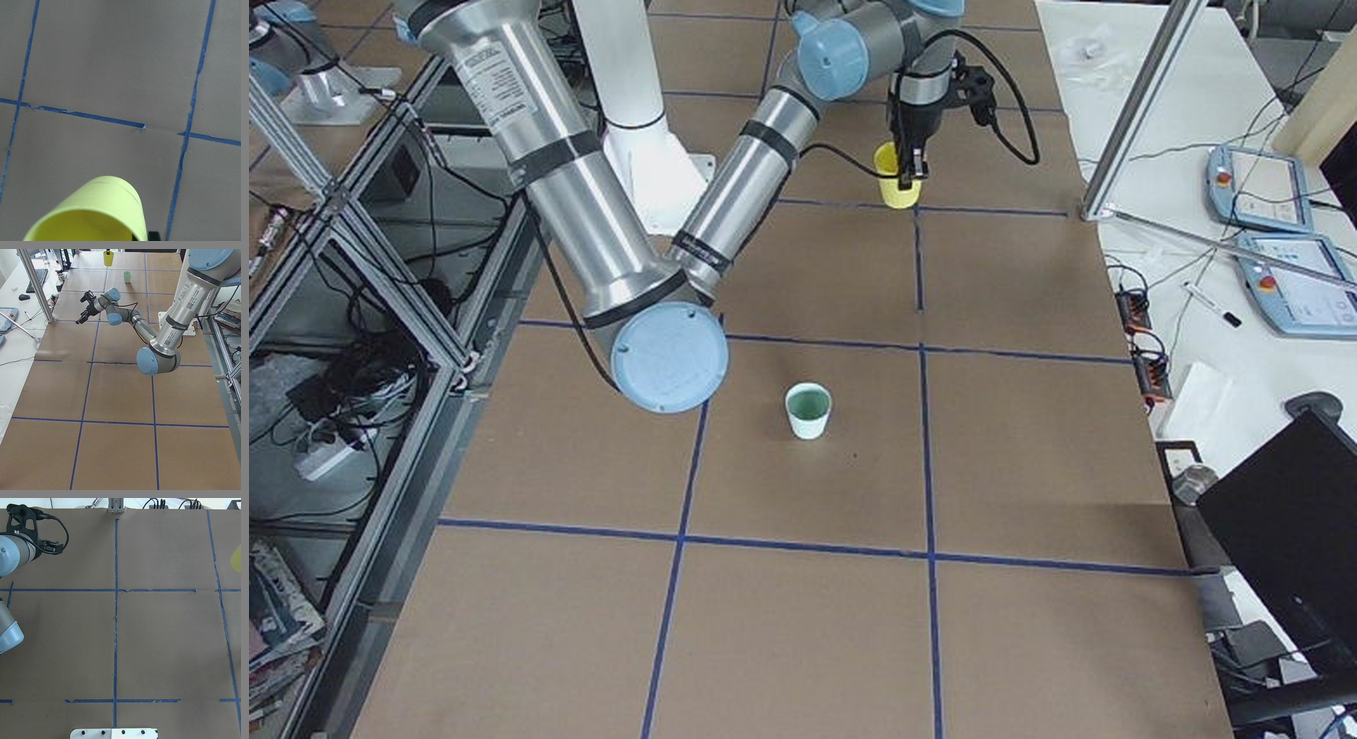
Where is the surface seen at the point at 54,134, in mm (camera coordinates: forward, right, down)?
(537, -152, 32)

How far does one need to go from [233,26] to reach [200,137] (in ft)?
0.799

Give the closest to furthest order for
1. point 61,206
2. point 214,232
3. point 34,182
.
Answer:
point 61,206
point 214,232
point 34,182

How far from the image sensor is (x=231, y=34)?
481mm

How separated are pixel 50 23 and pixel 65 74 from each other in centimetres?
12.7

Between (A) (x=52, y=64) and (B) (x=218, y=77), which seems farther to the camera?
(A) (x=52, y=64)

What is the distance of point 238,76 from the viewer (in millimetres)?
475

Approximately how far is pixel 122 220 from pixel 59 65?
482 mm

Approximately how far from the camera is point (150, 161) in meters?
0.498

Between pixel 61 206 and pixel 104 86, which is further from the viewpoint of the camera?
pixel 104 86

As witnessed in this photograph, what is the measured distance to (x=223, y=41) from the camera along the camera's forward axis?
1.586ft

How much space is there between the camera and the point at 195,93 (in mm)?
488

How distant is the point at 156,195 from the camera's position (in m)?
0.493

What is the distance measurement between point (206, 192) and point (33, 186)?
38.3cm

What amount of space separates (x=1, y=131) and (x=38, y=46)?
0.728 ft

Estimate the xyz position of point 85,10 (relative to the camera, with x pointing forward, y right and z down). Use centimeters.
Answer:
(53.7, -8.1, -25.5)

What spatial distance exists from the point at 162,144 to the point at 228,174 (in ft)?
0.477

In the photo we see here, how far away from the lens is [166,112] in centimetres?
49.7

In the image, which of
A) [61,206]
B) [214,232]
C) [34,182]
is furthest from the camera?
[34,182]

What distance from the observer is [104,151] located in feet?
1.692

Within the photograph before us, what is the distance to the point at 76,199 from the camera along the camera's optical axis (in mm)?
130

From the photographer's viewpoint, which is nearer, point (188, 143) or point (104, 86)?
point (188, 143)

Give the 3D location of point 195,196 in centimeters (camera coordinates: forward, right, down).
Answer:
(48.0, 15.5, 15.9)
